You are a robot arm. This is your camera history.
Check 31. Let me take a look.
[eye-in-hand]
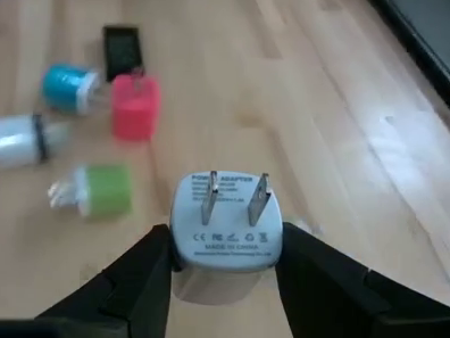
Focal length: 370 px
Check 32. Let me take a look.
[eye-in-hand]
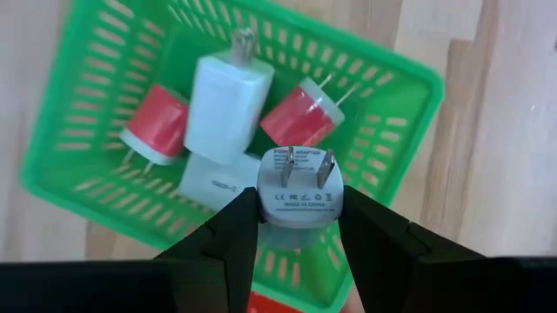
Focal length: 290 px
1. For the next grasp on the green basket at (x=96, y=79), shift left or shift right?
left
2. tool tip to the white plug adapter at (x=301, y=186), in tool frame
left by 0.3 cm, up by 1.3 cm, back by 1.1 cm
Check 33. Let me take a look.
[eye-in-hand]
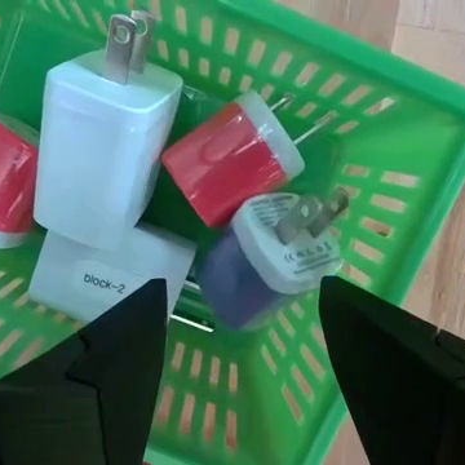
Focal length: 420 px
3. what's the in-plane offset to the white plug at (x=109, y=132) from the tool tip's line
left by 3.7 cm, up by 4.1 cm
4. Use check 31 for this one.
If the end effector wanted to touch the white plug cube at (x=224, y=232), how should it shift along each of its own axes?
left by 0.3 cm, up by 0.8 cm, back by 0.7 cm
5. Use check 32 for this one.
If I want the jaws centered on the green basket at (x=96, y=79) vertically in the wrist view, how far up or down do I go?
up by 4.2 cm
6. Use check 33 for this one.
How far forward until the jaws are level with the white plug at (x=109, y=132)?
1.3 cm
